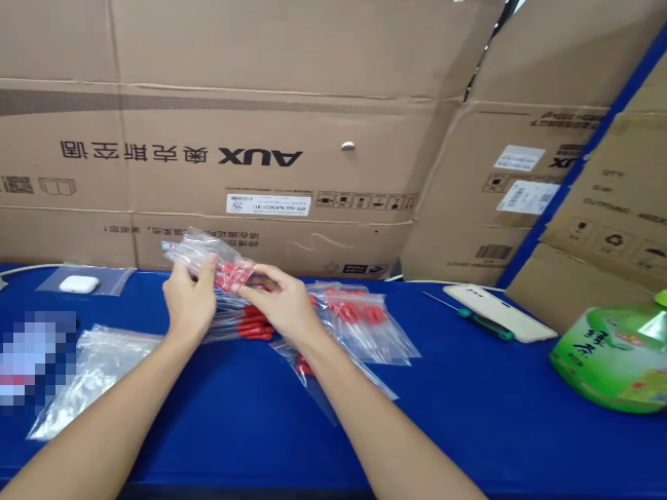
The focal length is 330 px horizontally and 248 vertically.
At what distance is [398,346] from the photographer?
0.565 meters

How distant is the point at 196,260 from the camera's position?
0.448 meters

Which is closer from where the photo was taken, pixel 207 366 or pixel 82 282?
pixel 207 366

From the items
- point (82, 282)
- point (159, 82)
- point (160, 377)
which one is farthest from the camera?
point (82, 282)

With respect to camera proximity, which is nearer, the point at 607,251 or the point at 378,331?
the point at 378,331

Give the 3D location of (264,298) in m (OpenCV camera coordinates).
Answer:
(-0.089, 0.084, 0.434)

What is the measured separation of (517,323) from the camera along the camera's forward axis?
2.276 feet

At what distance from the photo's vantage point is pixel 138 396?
1.014 feet

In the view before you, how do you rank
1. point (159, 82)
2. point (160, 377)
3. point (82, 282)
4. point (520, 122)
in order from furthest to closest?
point (520, 122), point (82, 282), point (159, 82), point (160, 377)

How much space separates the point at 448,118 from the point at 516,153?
0.156 meters

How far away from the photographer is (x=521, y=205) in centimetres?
71.9

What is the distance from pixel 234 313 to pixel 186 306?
0.523 ft

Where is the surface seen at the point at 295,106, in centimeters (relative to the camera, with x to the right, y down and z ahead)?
(-4.9, -27.7, 45.3)

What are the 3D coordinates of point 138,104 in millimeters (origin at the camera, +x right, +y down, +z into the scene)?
(-276, -278, 390)

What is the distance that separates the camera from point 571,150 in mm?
662

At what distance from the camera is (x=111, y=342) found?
409 millimetres

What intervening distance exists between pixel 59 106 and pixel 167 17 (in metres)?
0.227

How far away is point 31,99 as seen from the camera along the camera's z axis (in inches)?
13.46

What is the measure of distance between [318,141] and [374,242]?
288 millimetres

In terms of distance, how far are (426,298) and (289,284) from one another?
0.365 metres

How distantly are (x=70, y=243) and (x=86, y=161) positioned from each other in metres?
0.236

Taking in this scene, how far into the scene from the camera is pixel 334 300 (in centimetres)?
61.1

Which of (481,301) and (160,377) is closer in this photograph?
(160,377)
